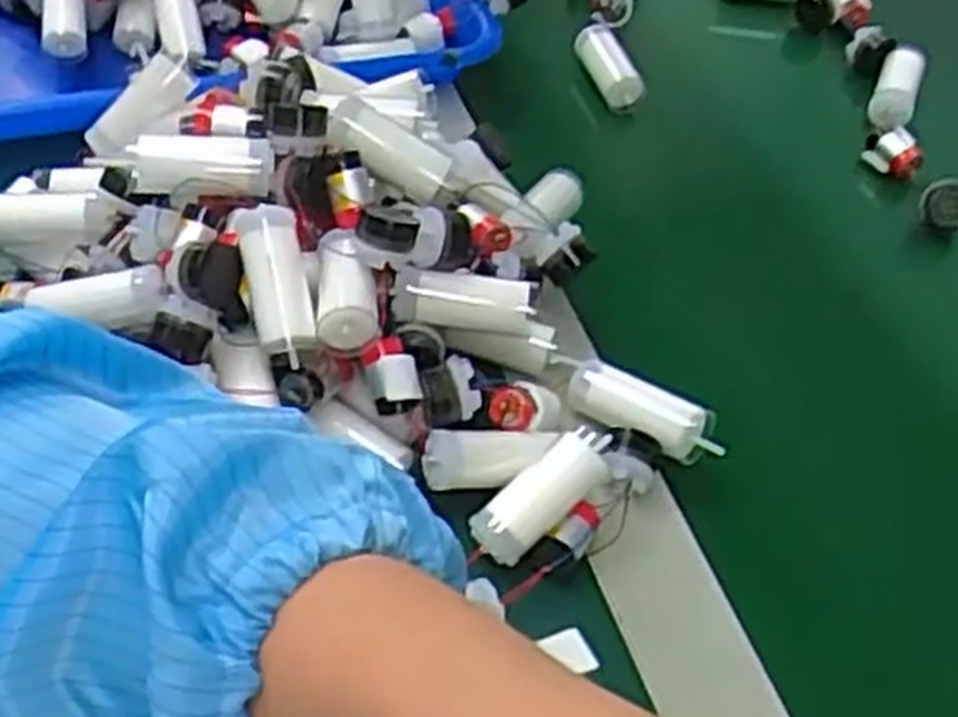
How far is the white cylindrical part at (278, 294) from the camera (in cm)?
39.4
